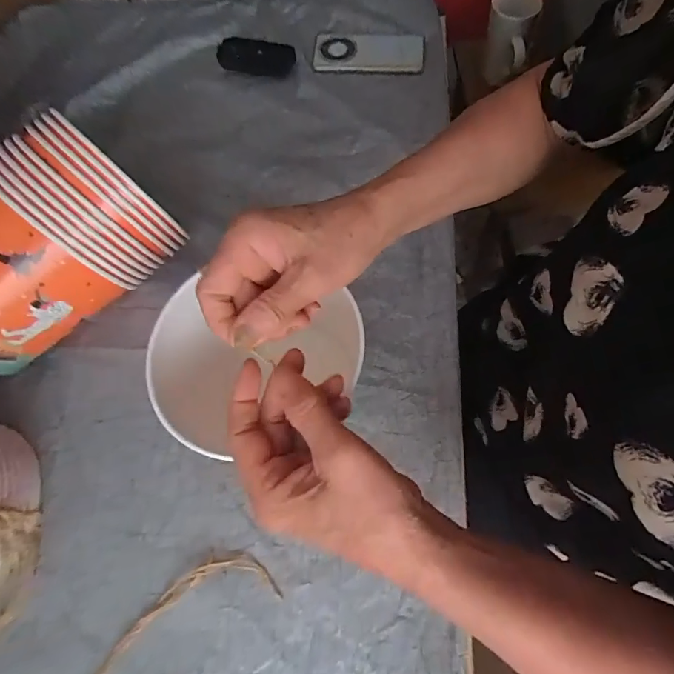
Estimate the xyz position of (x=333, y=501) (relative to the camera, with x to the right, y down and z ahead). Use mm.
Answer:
(0, 86, 238)

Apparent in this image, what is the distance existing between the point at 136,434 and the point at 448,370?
0.321 metres

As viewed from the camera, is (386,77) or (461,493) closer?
(461,493)

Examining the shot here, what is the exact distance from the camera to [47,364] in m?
0.489

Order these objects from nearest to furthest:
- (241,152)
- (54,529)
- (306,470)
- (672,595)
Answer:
(306,470), (672,595), (54,529), (241,152)

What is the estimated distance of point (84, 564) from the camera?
0.432 m

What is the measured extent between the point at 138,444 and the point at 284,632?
0.220 meters

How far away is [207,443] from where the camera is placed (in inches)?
15.71

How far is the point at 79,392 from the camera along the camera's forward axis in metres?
0.482

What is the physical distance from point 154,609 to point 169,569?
0.031 m

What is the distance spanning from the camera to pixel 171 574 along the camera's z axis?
41.8 cm

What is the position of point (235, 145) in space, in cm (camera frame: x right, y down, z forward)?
(-13.1, -25.8, 57.1)

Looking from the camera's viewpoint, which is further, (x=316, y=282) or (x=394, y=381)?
(x=394, y=381)

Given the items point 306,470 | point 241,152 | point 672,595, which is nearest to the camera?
point 306,470

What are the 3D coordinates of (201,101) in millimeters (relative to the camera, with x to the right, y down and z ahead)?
(-184, -331, 597)

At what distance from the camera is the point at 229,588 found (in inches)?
16.08

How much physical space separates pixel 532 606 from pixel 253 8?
812 millimetres

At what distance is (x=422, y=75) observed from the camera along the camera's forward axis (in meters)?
0.577

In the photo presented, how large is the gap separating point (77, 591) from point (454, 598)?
35.7cm

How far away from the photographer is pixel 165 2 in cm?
67.0

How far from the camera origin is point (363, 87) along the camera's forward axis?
1.926 feet

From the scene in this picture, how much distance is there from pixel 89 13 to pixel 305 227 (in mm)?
702

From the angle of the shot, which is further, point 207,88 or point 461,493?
point 207,88
